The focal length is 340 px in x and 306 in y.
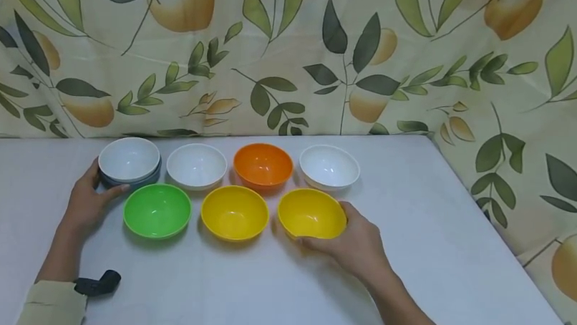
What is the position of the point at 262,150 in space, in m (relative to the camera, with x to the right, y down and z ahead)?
(-0.052, -0.025, 0.678)

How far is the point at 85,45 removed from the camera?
477 millimetres

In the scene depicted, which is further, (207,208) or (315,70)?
(315,70)

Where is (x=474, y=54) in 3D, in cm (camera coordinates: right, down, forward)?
(33.5, -22.3, 71.7)

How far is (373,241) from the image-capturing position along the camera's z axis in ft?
1.67

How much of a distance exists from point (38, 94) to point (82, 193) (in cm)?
24.0

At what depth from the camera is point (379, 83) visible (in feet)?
2.36

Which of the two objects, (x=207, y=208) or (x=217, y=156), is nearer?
(x=207, y=208)

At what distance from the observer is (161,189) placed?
0.56 metres

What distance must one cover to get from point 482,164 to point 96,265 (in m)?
0.71

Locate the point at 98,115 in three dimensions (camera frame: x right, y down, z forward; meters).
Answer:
(-0.360, -0.099, 0.598)

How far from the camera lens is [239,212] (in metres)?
0.59

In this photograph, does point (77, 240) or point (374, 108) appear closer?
point (77, 240)

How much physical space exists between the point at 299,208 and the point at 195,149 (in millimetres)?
232

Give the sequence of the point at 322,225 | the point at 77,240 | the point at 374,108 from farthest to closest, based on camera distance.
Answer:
the point at 374,108, the point at 322,225, the point at 77,240

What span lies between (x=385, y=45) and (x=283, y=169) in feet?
1.01

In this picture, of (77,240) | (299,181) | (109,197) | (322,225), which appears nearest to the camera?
(77,240)

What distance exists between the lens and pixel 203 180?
0.63 metres

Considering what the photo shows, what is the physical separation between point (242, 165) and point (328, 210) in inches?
7.22

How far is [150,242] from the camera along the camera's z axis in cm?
55.4

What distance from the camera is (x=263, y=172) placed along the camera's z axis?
0.70 m

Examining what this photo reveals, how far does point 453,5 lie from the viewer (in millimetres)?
583

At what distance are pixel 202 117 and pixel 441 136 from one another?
520mm
